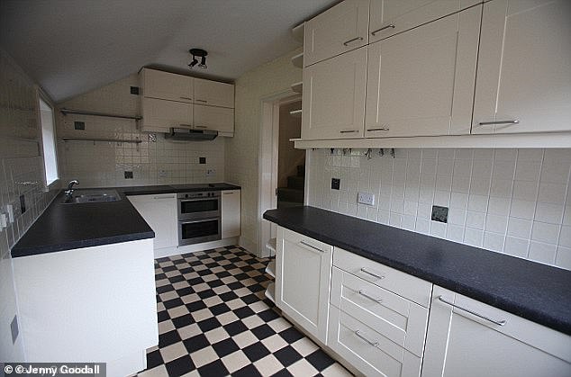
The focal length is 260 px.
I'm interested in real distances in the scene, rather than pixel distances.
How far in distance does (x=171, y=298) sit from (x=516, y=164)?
8.96 ft

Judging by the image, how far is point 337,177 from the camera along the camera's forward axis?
2.23m

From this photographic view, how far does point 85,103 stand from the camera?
3096 mm

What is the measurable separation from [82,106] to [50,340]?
9.17ft

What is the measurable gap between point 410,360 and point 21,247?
190cm

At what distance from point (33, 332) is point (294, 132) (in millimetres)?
5377

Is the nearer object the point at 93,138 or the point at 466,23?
the point at 466,23

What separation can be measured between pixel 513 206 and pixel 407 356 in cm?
94

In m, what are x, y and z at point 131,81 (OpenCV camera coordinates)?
(-1.99, -1.39, 3.34)

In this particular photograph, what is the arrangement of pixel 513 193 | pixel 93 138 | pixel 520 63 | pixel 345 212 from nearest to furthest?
1. pixel 520 63
2. pixel 513 193
3. pixel 345 212
4. pixel 93 138

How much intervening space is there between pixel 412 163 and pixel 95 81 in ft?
10.3

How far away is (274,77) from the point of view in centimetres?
294

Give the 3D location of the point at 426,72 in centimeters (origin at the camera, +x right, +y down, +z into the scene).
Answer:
(74, -61, 135)

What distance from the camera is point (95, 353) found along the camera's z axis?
55.6 inches

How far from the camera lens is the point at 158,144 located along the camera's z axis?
356 cm

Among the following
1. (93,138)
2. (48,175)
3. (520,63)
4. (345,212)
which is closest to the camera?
(520,63)

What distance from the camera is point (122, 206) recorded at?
213cm

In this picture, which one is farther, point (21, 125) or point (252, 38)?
point (252, 38)

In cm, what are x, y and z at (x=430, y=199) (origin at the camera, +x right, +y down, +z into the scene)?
(92, 7, 165)

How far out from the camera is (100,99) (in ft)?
10.4

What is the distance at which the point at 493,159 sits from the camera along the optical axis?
4.56ft

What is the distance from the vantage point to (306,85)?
2.06 m

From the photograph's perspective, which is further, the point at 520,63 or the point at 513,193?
the point at 513,193
